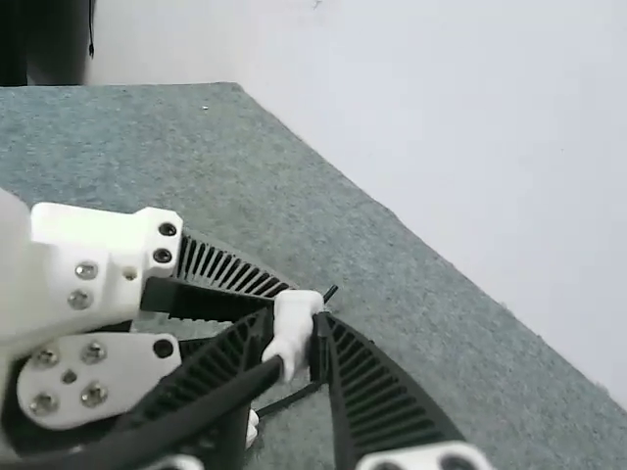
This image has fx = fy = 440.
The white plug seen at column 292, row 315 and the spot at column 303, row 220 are 40.2cm apart.
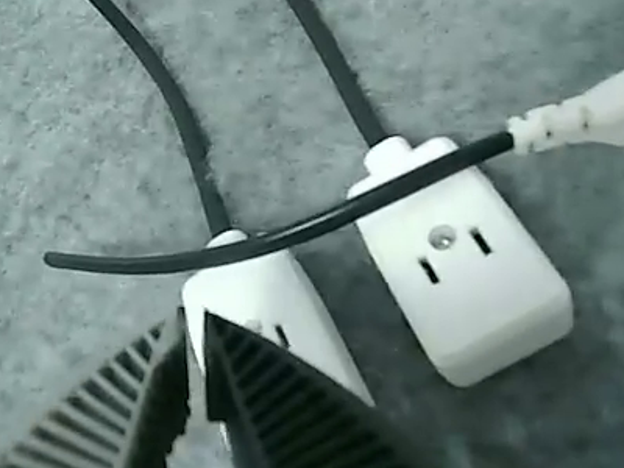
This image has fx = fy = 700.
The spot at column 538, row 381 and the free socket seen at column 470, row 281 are 2.8cm apart.
